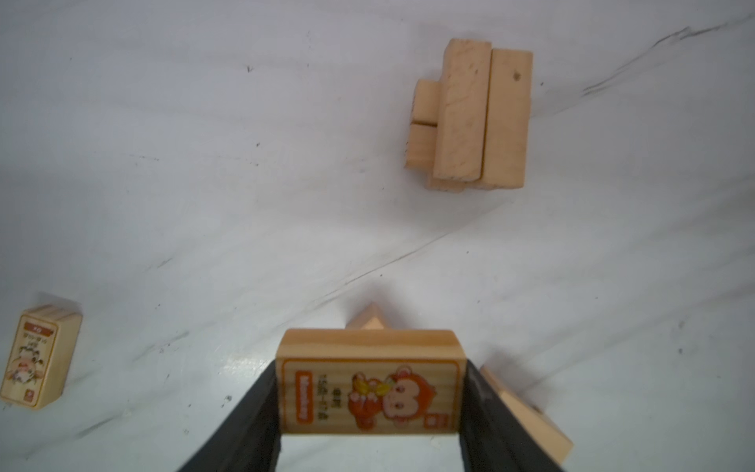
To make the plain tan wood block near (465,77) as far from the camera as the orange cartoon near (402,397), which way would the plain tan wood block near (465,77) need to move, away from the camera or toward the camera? Toward the camera.
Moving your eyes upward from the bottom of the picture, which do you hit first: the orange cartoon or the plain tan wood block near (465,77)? The orange cartoon.
